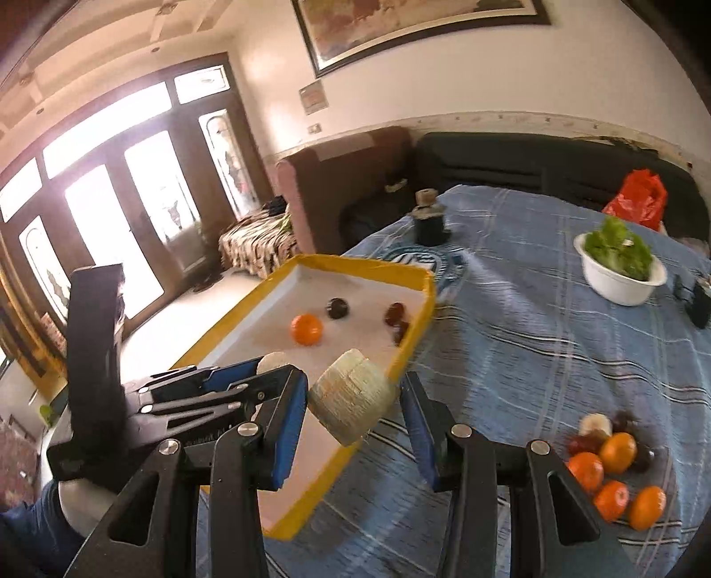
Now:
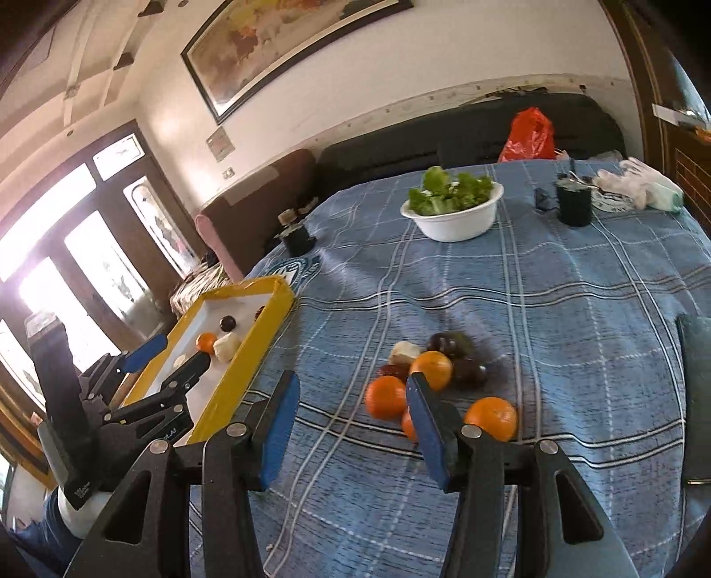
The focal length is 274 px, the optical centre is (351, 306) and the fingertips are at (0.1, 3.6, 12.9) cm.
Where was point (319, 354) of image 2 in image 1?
[492, 398]
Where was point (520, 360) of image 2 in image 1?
[670, 454]
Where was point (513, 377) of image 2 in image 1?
[664, 468]
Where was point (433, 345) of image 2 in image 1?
[620, 424]
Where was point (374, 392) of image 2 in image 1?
[581, 470]
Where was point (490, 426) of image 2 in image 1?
[654, 513]
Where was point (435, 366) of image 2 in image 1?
[628, 449]
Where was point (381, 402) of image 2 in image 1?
[585, 482]
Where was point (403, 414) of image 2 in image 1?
[598, 494]
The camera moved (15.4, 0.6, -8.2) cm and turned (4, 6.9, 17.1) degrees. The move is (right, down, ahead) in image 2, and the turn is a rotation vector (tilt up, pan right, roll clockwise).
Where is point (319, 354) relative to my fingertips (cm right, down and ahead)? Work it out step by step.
Same point in image 1: (492, 398)
Lens distortion: too large to triangulate
Depth by eye ≈ 29.6 cm
Right of the camera = (x - centre x) × depth / focal length = (319 - 351) × 29.6 / 274 = -3.5 cm
Down from the camera = (y - centre y) × depth / focal length = (354 - 306) × 29.6 / 274 = 5.2 cm
From the fingertips = (right, down, depth) - fingertips = (-3.5, 5.2, 29.6) - (0.1, 3.6, 12.9) = (-3.6, 1.6, 16.7) cm
Between the fingers? no
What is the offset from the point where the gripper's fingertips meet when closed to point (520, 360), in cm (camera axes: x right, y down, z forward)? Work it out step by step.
Same point in image 1: (670, 454)
Lens distortion: too large to triangulate
Depth by eye ≈ 17.8 cm
Right of the camera ≈ 13.0 cm
Down from the camera ≈ 4.1 cm
From the fingertips = (right, down, depth) - fingertips = (13.0, 4.1, 17.8) - (0.1, 3.6, 12.9) = (12.9, 0.5, 4.9) cm
Between the fingers? no
